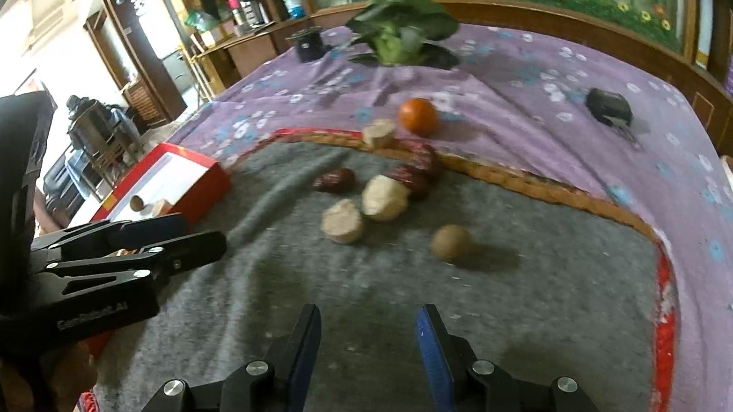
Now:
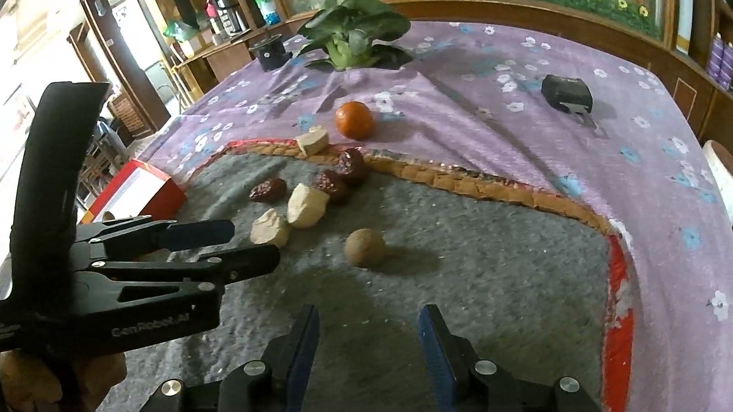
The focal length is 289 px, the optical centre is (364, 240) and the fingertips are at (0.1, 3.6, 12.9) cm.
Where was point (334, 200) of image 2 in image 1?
[413, 194]
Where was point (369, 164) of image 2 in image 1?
[441, 162]
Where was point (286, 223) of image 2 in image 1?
[363, 215]
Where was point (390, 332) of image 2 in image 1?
[478, 327]
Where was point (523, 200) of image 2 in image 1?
[587, 206]
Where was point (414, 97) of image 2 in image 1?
[476, 99]
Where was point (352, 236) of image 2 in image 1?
[441, 232]
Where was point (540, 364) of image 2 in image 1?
[606, 354]
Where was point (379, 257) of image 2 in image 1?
[465, 253]
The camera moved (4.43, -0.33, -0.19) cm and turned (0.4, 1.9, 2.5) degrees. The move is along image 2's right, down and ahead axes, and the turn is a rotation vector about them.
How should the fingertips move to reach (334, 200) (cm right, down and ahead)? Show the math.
In image 1: (413, 194)
Lens distortion: small
With the camera's turn undone = (413, 194) rotated by (-0.4, -1.9, -2.5) degrees = (401, 194)
Shift in x = 401 - 334 = 67 px
Pixels from centre = 401 - 364 = 37 px
Depth = (focal length · move right - pixels from centre · move ahead) / shift = (289 · 4.43 - 37 · (-0.19)) / 67 = (1280.27 - (-7.03)) / 67 = 1287.3 / 67 = 19.2 cm
Right of the camera = (x - centre x) · depth / focal length = (334 - 364) · 19.2 / 289 = -2.0 cm
Down from the camera = (y - centre y) · depth / focal length = (200 - 240) · 19.2 / 289 = -2.7 cm
From the fingertips = (right, down, depth) - fingertips = (-2.0, -2.7, 19.2) - (0.1, 3.6, 12.9) = (-2.1, -6.3, 6.3) cm
Is that point where the fingertips would close? no
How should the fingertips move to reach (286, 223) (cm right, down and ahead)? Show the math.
In image 1: (363, 215)
Lens distortion: small
With the camera's turn undone = (363, 215) rotated by (-0.4, -1.9, -2.5) degrees = (352, 217)
Shift in x = 352 - 286 = 66 px
Pixels from centre = 352 - 364 = -12 px
Depth = (focal length · move right - pixels from centre · move ahead) / shift = (289 · 4.43 - (-12) · (-0.19)) / 66 = (1280.27 - 2.28) / 66 = 1277.99 / 66 = 19.4 cm
Right of the camera ≈ -5.4 cm
Down from the camera ≈ -1.2 cm
From the fingertips = (right, down, depth) - fingertips = (-5.4, -1.2, 19.4) - (0.1, 3.6, 12.9) = (-5.5, -4.8, 6.5) cm
Is that point where the fingertips would close? no
